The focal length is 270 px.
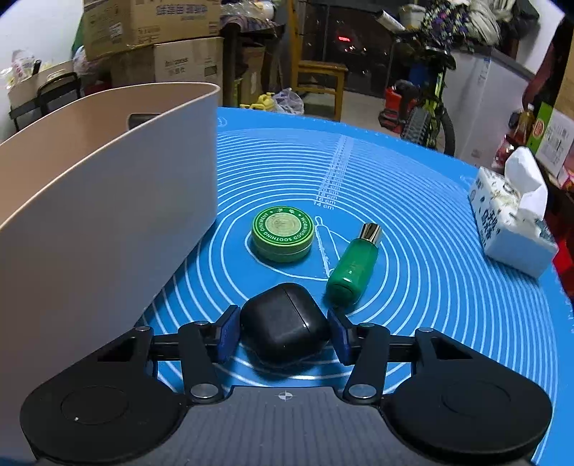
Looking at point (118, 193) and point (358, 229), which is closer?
point (118, 193)

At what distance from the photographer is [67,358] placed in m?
0.090

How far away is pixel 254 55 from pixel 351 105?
1.280m

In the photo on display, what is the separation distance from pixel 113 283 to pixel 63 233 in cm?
4.6

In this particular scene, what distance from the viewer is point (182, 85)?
173mm

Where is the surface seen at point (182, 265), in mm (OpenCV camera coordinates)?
(-79, 10, 195)

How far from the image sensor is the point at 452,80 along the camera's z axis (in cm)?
109.1

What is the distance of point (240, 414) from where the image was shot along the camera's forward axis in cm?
5.0

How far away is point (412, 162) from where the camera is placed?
13.98 inches

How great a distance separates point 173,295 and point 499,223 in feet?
0.964

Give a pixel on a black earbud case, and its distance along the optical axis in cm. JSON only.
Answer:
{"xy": [283, 332], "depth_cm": 12.1}

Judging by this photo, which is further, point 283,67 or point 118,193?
point 283,67

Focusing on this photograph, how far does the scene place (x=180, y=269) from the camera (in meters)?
0.192

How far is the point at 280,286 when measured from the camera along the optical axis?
13.9cm

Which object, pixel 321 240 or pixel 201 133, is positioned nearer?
pixel 201 133

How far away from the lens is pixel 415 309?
178 millimetres

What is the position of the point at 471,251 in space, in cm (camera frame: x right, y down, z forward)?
(19.1, -0.1, 22.8)

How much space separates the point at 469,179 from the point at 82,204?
0.474 m
